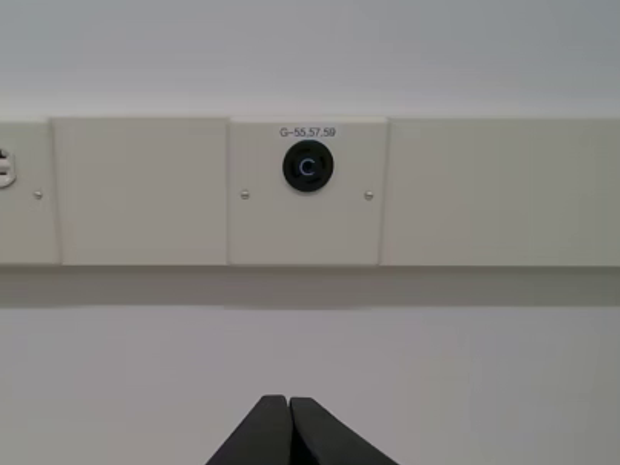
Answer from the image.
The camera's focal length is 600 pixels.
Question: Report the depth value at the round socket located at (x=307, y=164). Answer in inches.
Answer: 18.5 in.

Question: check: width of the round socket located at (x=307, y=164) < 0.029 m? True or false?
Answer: False.

